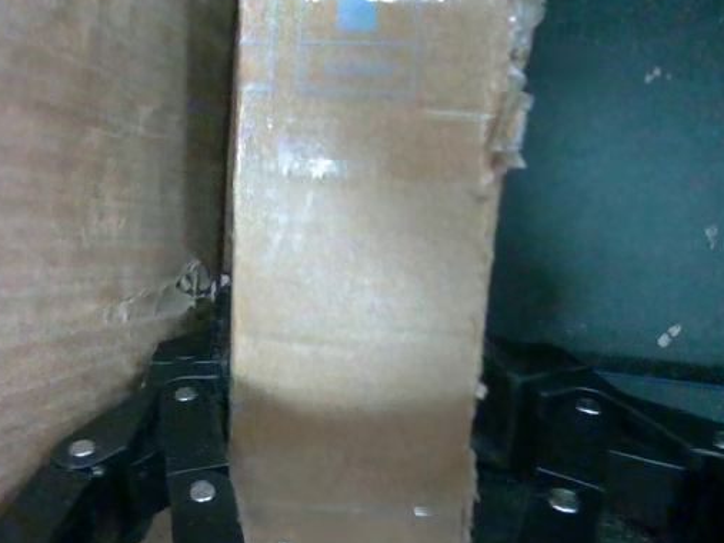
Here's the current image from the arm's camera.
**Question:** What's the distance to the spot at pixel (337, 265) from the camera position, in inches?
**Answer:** 4.7 in

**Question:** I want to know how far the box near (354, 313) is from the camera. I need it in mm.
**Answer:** 120 mm

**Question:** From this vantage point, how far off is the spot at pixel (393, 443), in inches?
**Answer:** 4.9 in

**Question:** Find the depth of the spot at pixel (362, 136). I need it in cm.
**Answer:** 11.6 cm

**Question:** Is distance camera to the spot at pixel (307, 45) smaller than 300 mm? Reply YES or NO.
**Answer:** YES

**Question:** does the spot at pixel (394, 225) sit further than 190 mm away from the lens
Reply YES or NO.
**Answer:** NO

